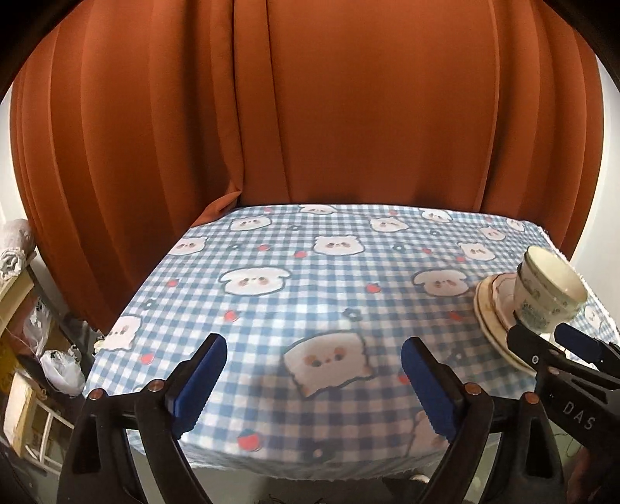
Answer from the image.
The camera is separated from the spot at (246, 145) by 0.52 metres.
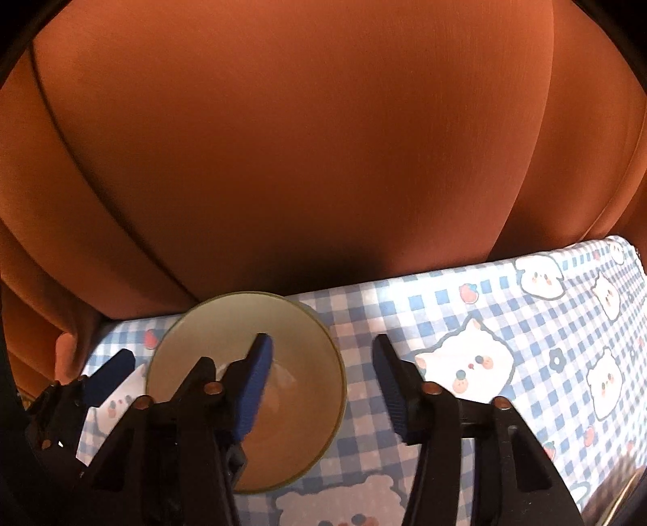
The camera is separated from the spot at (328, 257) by 0.21 metres.
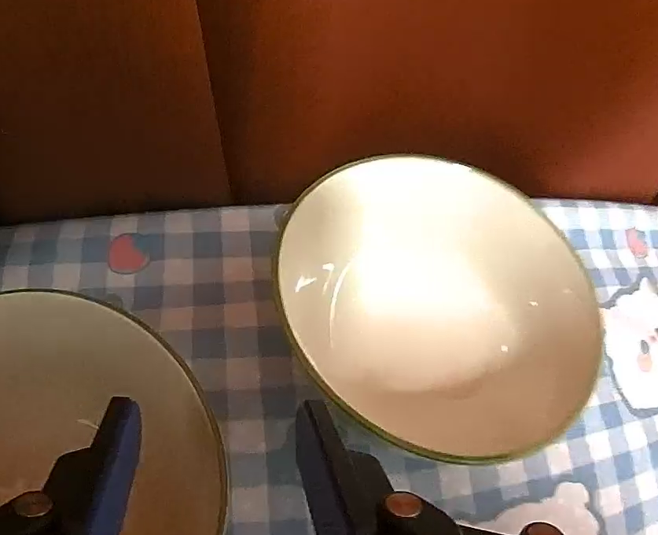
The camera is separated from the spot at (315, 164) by 0.25 metres.
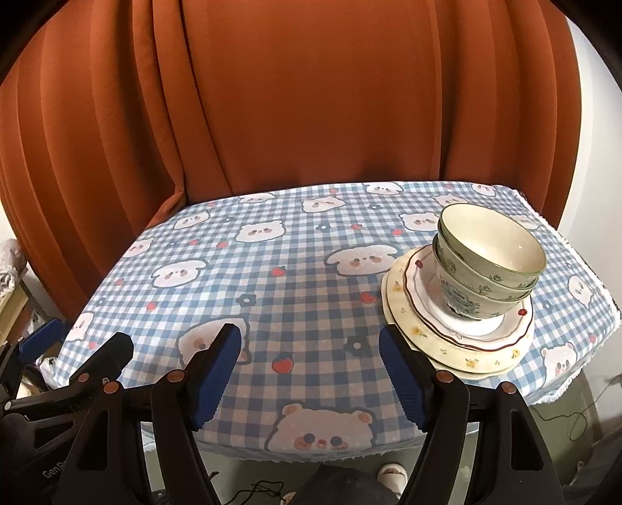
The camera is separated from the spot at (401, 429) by 0.18 metres.
